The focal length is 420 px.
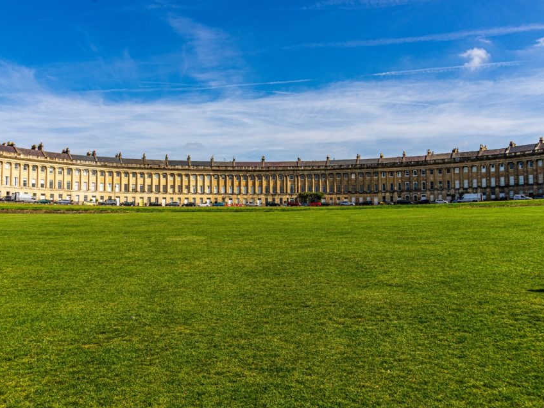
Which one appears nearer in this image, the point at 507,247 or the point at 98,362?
the point at 98,362

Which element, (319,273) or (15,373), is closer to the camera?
(15,373)

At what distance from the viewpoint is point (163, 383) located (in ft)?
17.4

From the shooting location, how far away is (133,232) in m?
19.6

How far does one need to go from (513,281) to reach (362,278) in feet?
10.3

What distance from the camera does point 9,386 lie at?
17.2 feet

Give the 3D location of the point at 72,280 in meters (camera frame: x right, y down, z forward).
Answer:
(-4.73, 1.82, 9.76)

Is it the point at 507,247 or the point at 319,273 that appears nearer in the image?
the point at 319,273

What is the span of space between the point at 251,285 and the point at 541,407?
580 centimetres

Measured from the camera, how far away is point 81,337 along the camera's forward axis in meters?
6.60

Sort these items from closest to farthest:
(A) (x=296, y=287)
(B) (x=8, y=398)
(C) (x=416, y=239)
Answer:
(B) (x=8, y=398) → (A) (x=296, y=287) → (C) (x=416, y=239)

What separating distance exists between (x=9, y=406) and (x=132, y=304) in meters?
3.21

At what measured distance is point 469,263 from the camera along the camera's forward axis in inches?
423

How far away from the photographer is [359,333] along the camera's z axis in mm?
6636

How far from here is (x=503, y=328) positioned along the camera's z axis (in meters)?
6.59

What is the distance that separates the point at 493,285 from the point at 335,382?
5123mm

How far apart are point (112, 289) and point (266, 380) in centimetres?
502

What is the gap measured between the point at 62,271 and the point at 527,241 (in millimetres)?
14115

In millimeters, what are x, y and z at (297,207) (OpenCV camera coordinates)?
(3543, 513, 58490)

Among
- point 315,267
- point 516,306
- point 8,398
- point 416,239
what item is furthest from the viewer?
point 416,239

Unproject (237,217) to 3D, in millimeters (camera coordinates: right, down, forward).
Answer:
(-2544, 1030, 30737)

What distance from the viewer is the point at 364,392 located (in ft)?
16.6

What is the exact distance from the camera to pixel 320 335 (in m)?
6.61
